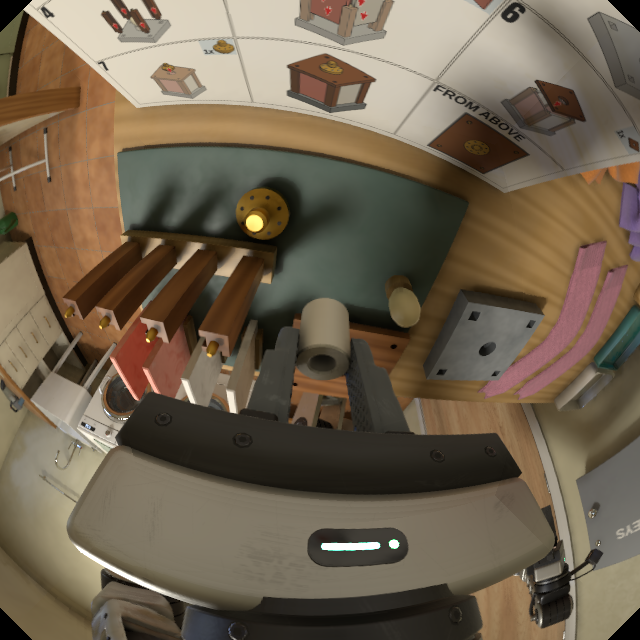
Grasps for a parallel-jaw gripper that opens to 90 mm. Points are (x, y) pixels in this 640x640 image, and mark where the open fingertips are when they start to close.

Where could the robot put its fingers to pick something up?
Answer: [[234, 190], [291, 235]]

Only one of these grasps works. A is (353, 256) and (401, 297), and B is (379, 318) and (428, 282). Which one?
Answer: B

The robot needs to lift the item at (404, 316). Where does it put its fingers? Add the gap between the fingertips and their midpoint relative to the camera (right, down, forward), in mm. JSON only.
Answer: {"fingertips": [[379, 308], [425, 293]], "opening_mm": 54, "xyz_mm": [90, -21, 273]}

